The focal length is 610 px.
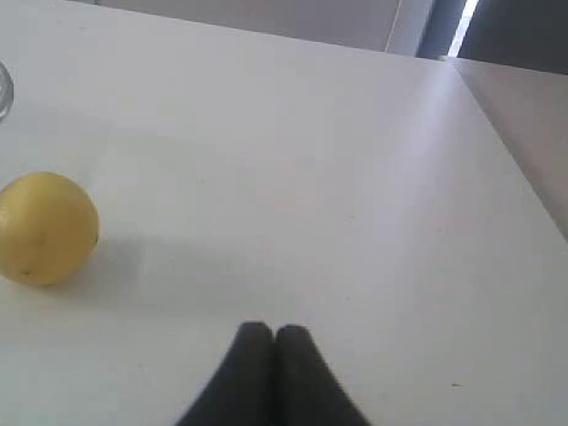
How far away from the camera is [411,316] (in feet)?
1.222

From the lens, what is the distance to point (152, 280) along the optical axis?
0.358m

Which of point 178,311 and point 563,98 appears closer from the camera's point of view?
point 178,311

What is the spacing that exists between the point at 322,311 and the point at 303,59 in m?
0.385

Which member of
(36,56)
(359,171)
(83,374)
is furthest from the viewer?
(36,56)

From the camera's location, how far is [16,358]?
0.299 metres

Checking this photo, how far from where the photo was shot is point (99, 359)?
0.307 meters

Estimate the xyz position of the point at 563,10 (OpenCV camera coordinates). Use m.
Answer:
(0.446, -0.324, 0.986)

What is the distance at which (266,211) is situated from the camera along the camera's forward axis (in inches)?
16.99

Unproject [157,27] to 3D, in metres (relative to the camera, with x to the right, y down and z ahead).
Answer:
(-0.140, -0.204, 0.670)

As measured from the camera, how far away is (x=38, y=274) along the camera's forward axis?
1.050 feet

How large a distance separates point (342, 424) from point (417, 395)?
261 mm

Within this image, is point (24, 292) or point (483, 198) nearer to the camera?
point (24, 292)

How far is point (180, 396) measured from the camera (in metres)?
0.298

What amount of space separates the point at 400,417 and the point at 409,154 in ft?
0.917

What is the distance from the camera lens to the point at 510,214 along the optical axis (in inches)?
19.21

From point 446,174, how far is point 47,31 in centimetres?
41.4
